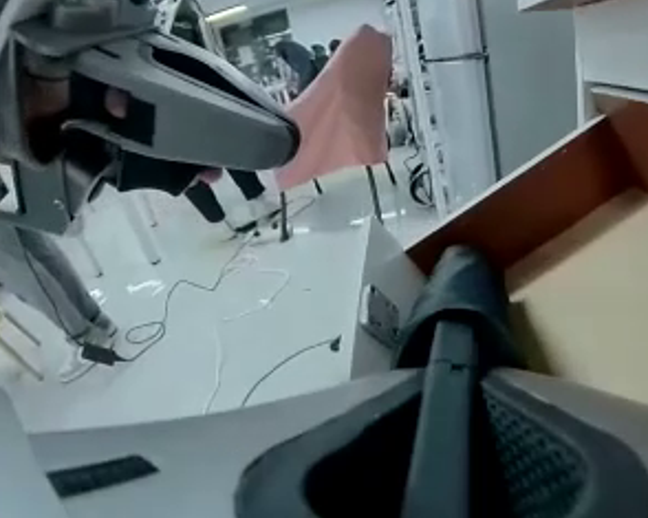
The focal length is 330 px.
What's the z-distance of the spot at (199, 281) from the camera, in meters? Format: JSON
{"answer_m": 1.682}
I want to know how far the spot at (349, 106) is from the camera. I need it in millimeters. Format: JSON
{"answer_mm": 1327}
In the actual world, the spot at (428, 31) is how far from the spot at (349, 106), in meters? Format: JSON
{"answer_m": 0.567}
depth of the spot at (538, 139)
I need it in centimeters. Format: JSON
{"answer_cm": 57.5}
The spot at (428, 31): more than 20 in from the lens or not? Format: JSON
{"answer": true}
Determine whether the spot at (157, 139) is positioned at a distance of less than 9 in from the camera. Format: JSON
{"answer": true}
